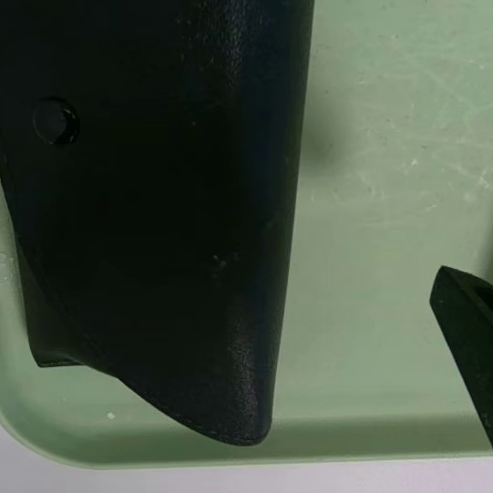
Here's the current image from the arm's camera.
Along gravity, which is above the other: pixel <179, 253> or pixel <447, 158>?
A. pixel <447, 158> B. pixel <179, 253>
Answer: B
